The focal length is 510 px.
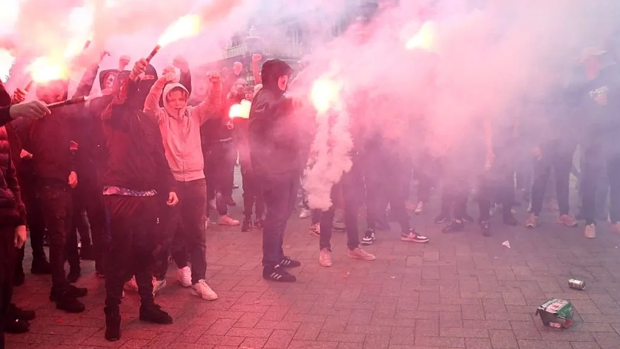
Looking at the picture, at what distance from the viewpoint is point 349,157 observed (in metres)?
5.85

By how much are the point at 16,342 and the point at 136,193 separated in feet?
4.52

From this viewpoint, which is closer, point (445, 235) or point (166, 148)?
point (166, 148)

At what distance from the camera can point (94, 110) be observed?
4.91 meters

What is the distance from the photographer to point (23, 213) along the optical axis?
354cm

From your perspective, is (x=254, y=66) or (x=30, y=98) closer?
(x=30, y=98)

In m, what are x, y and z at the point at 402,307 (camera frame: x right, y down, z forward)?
(0.77, 1.10, 4.24)

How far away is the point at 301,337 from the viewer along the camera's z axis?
372 centimetres

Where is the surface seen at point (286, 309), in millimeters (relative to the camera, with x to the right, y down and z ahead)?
(-192, 1126, 4308)

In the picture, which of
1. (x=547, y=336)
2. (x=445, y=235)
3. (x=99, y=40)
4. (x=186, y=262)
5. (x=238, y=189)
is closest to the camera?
(x=547, y=336)

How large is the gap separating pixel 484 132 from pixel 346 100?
2.16m

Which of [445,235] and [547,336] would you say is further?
[445,235]

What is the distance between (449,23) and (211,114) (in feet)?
11.2

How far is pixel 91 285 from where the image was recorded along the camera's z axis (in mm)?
5178

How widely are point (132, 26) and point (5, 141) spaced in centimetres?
167

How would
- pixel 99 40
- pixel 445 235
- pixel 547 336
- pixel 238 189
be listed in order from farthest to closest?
pixel 238 189, pixel 445 235, pixel 99 40, pixel 547 336

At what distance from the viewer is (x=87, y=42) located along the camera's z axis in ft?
14.5

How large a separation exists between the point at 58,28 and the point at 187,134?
1.38 metres

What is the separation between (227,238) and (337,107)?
7.97ft

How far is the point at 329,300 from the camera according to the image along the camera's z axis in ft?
14.7

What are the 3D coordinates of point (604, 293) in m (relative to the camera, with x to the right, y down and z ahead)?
(2.53, 1.02, 4.32)

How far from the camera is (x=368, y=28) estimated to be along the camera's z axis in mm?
6837

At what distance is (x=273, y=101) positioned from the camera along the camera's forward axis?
5.10 m
